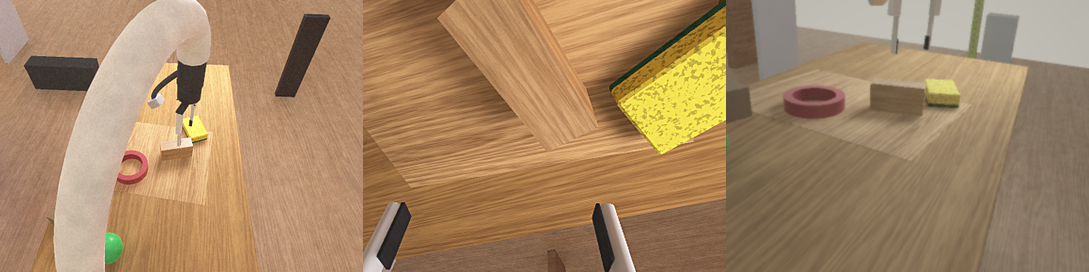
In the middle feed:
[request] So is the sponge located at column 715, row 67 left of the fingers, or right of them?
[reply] right
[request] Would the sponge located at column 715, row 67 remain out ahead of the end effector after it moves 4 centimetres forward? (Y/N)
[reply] Y
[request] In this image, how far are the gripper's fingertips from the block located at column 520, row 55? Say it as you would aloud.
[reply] eight centimetres
